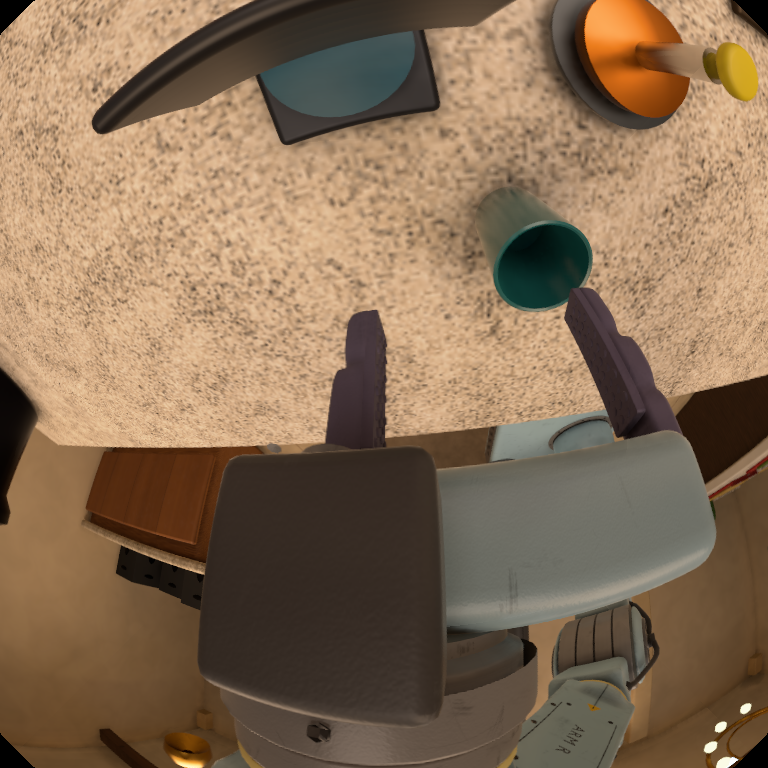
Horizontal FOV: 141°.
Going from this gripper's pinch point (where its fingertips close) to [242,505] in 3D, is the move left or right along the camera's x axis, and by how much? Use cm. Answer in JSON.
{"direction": "left", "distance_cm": 1.9}

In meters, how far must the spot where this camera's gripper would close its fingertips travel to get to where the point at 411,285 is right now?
0.18

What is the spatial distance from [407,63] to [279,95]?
0.08 metres

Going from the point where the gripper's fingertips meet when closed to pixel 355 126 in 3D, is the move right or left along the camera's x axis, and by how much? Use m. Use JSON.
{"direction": "left", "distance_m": 0.020}

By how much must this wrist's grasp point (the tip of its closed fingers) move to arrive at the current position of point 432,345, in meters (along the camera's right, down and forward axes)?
(0.053, -0.020, 0.223)

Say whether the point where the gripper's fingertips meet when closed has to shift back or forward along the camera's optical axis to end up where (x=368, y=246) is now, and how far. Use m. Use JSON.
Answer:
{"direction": "forward", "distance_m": 0.129}

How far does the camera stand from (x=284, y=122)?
146 millimetres

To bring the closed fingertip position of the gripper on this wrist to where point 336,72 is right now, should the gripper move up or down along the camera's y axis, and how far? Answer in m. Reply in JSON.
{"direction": "up", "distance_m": 0.155}

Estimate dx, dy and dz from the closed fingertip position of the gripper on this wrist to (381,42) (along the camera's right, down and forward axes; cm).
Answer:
(-0.1, -16.6, -1.9)

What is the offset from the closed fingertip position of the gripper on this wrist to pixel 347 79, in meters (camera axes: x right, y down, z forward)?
(-0.021, -0.151, 0.001)

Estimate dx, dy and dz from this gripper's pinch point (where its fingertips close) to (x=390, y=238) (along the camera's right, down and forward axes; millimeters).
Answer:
(5, -98, 123)

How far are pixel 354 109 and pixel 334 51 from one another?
4.2cm

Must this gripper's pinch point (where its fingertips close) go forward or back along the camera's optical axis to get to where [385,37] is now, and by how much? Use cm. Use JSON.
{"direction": "back", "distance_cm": 2.1}

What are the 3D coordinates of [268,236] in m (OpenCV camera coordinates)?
(-0.099, -0.126, 0.235)

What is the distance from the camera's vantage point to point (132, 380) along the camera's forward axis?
0.40m

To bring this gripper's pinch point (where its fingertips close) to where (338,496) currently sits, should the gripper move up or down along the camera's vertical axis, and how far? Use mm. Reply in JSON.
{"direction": "down", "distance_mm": 36}

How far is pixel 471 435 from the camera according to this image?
2027 millimetres

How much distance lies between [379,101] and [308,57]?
52 mm

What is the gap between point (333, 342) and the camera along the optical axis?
0.34 metres

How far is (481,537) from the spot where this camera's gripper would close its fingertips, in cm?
8.7
